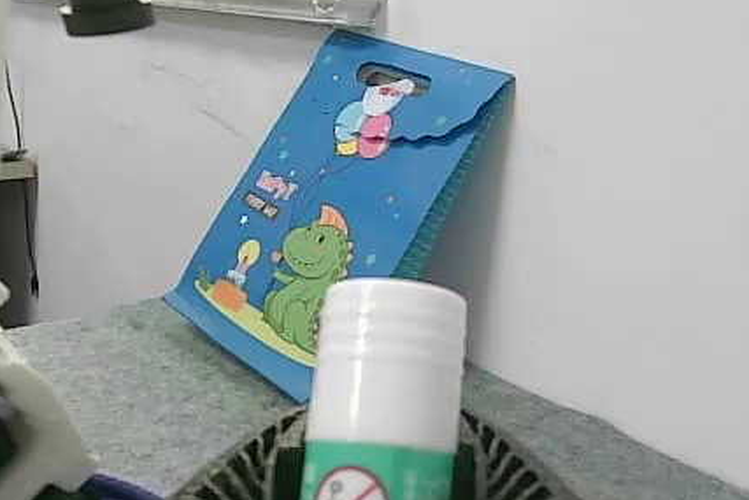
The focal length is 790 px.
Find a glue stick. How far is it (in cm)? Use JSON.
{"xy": [385, 409], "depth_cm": 10.5}
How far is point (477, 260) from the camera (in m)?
0.595
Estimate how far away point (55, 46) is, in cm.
106.0
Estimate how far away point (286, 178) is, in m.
0.598
